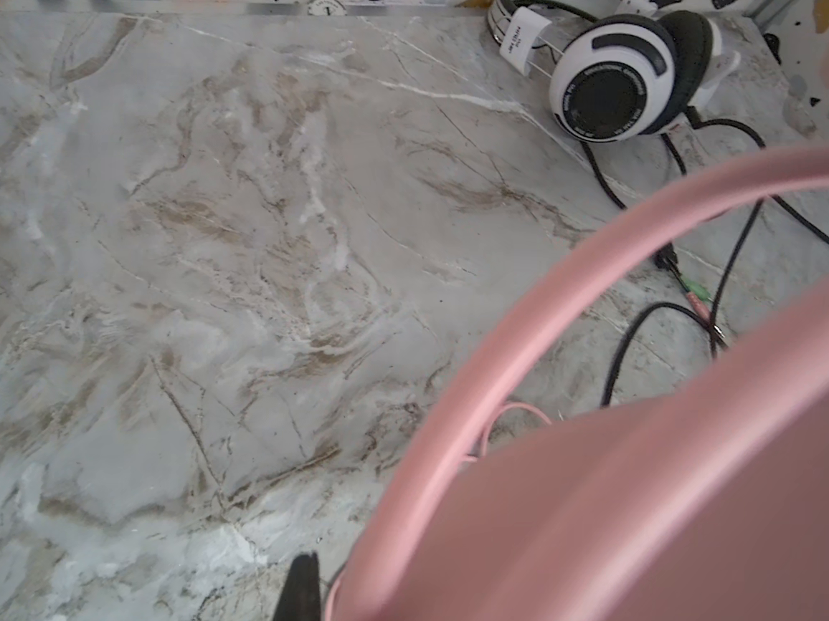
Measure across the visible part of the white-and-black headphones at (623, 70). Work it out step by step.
Real size ≈ 21.0 cm
Opposite edges: (488, 22), (706, 100)
Apparent size = √((706 - 488)² + (100 - 22)²) = 232 px
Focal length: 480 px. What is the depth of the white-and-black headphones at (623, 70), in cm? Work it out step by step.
Distance = focal length × real size / apparent size = 480 × 21.0 / 232 = 43.4 cm
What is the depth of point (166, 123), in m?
0.38
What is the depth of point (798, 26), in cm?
64.0
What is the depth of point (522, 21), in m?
0.45
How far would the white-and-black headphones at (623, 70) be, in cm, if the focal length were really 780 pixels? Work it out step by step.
Distance = focal length × real size / apparent size = 780 × 21.0 / 232 = 70.6 cm
